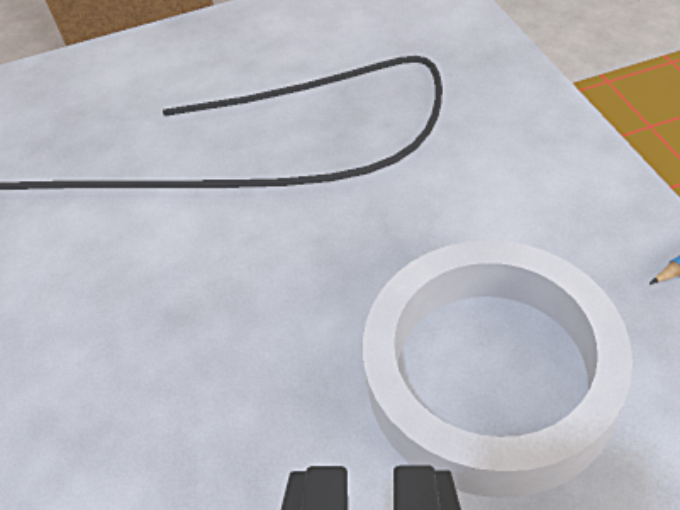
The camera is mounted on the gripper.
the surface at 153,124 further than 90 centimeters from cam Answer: no
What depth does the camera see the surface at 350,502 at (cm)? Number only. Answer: 27.6
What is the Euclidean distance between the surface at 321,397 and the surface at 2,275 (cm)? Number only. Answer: 17.2
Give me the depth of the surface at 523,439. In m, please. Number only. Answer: 0.258
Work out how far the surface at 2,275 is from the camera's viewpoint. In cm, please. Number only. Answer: 36.2
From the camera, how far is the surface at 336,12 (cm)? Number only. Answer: 47.2
